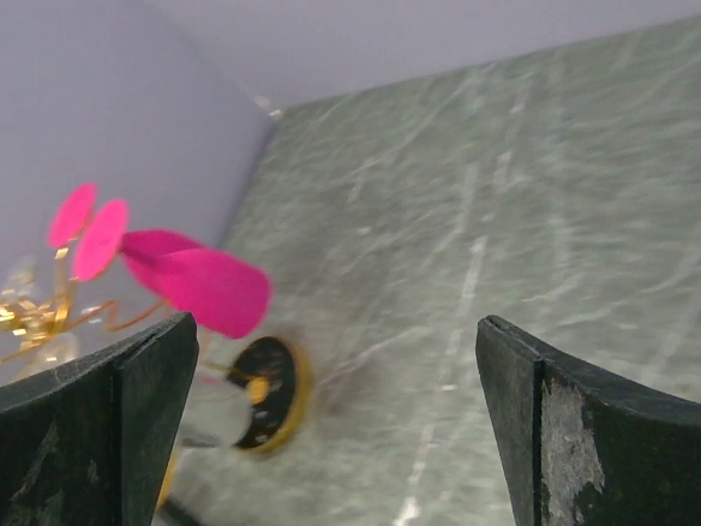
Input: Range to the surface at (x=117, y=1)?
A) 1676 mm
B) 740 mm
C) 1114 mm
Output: B) 740 mm
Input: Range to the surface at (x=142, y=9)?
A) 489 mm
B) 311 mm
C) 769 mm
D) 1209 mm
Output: C) 769 mm
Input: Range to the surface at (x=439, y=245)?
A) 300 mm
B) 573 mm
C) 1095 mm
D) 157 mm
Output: B) 573 mm
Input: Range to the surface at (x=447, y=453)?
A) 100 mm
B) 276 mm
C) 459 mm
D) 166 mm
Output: C) 459 mm
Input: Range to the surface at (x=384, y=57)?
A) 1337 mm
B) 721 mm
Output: B) 721 mm
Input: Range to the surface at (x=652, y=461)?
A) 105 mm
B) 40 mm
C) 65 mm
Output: C) 65 mm
